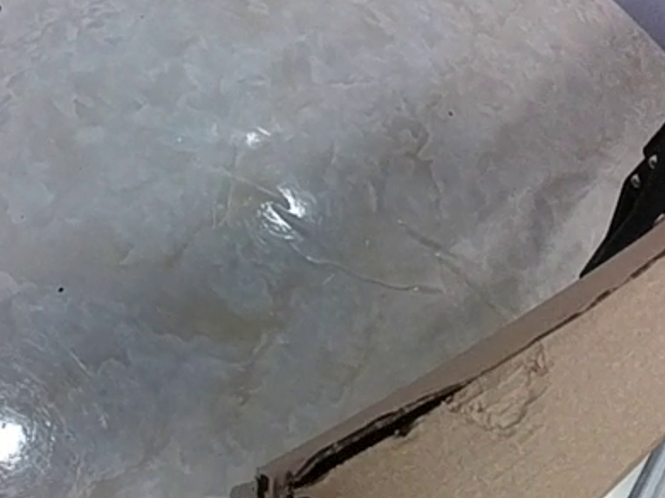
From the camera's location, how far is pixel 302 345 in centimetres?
30.2

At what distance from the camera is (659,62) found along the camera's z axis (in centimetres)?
55.4

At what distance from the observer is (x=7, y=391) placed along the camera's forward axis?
242mm

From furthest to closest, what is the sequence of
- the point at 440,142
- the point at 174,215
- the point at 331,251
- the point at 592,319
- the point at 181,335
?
the point at 440,142 > the point at 331,251 > the point at 174,215 > the point at 181,335 > the point at 592,319

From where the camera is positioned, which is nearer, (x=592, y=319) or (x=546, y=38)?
(x=592, y=319)

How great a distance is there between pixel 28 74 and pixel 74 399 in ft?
0.63

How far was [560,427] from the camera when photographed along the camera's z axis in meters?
0.14

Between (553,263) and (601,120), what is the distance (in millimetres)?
166

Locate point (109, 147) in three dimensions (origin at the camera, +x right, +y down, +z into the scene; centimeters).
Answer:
(-12.1, -5.5, 30.9)

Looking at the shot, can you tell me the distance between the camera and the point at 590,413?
144 mm

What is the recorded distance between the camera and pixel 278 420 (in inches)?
11.10

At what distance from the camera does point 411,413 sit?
0.13 m

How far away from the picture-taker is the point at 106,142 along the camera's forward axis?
31.0 centimetres

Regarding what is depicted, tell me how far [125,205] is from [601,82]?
0.42 meters

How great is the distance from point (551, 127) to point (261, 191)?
0.24 metres

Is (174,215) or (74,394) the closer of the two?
(74,394)

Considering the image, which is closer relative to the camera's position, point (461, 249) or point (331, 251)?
point (331, 251)

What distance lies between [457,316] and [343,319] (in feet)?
0.23

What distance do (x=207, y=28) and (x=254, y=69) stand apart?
4.4cm

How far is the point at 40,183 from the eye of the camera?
0.29 metres

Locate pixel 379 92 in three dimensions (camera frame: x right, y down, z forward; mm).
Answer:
(32, -103, 391)

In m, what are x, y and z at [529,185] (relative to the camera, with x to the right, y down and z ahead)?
(0.137, -0.043, 0.403)

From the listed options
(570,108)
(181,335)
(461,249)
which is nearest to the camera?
(181,335)
